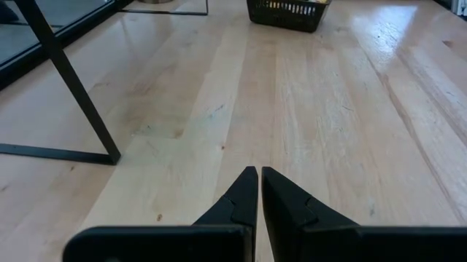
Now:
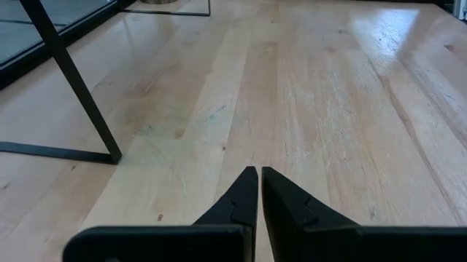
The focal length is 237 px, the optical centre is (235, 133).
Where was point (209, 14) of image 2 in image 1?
[206, 13]
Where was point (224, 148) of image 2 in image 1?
[223, 148]
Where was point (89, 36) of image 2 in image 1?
[87, 37]
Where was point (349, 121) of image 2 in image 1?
[348, 118]
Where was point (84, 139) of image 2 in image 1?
[83, 140]
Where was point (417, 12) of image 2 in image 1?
[415, 8]
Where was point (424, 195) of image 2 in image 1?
[423, 192]
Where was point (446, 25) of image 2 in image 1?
[445, 21]
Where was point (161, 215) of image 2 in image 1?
[160, 215]
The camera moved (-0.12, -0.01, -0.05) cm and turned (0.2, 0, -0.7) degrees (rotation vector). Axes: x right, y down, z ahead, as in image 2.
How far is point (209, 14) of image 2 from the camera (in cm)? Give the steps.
Same point in image 1: (206, 13)
Lens distortion: small
Without the rotation = (206, 13) rotated by (-0.2, 0, 0.7) degrees = (208, 14)
Shift in x = 208 - 209 = -1 px, too small to triangulate
Depth: about 52.7 cm
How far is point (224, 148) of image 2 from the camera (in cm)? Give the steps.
Same point in image 1: (223, 148)
Lens distortion: small
Without the rotation = (223, 148) rotated by (-0.2, 0, 0.7) degrees = (223, 149)
Shift in x = 223 - 224 = -1 px, too small to triangulate
Depth: about 24.0 cm
